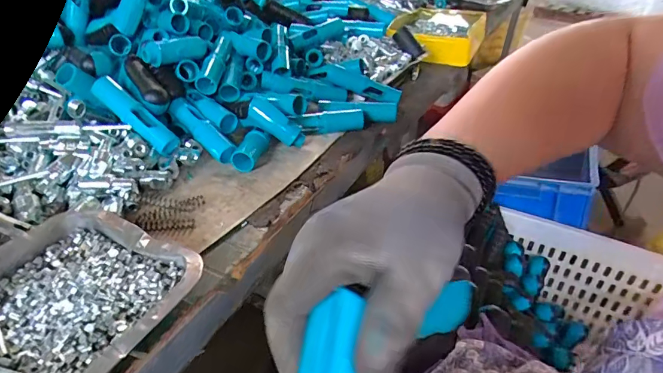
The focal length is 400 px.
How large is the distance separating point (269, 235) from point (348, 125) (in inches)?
10.16

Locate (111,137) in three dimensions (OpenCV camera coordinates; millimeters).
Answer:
(-286, -64, 525)

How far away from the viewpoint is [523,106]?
0.329 meters

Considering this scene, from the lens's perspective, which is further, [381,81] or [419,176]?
[381,81]

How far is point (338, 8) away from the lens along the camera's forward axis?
1059mm

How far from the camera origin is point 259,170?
20.71 inches

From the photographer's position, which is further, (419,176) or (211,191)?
(211,191)

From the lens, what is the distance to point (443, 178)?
222mm

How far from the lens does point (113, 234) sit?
384 millimetres

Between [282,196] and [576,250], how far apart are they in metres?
0.722

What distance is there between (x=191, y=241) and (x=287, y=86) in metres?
0.342

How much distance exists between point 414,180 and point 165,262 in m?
0.243

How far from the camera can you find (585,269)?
0.887m

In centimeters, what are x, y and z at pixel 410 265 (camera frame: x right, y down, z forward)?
(3.7, 3.7, 18.8)

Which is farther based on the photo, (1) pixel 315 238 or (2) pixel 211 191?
(2) pixel 211 191

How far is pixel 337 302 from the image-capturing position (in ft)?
0.614

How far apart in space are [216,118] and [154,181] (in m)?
0.131

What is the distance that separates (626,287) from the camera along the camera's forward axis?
2.818ft

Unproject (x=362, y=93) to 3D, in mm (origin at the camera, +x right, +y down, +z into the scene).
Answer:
(54, -162, 703)

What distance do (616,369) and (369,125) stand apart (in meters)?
0.486

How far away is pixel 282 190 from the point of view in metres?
0.487

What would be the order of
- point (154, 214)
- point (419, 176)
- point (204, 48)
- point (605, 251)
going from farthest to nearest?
point (605, 251) → point (204, 48) → point (154, 214) → point (419, 176)

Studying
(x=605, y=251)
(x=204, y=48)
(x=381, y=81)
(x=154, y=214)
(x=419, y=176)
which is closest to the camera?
(x=419, y=176)
